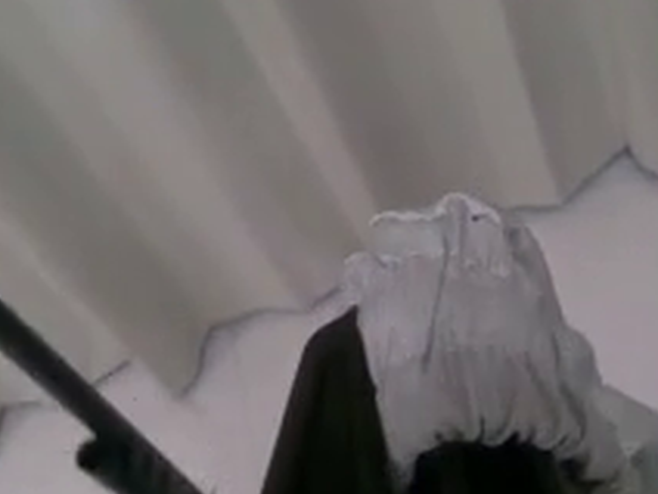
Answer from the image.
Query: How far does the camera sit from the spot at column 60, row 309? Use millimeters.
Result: 1454 mm
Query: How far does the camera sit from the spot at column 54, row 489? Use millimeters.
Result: 1536 mm
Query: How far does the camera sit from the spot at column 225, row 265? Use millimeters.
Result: 1504 mm
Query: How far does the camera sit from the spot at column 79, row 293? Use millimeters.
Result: 1371 mm
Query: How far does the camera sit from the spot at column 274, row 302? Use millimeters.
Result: 1558 mm
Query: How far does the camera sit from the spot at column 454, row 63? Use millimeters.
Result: 1323 mm
